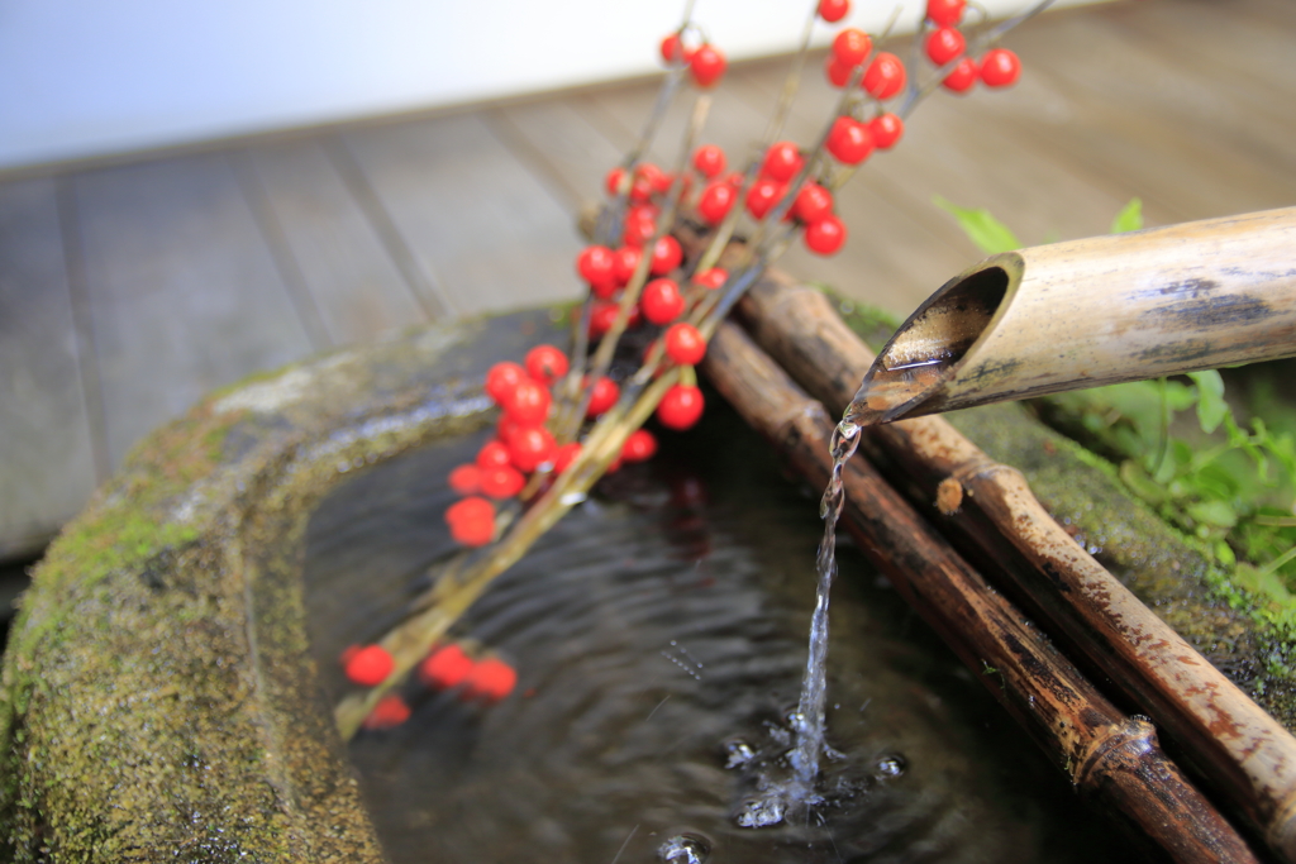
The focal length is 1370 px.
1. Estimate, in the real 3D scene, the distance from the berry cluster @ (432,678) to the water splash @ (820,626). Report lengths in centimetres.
9.4
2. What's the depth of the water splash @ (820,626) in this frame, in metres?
0.322
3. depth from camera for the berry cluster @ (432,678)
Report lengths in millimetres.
330
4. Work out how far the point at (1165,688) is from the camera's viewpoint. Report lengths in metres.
0.260
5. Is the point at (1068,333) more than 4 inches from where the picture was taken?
yes
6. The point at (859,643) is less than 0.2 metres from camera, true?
no
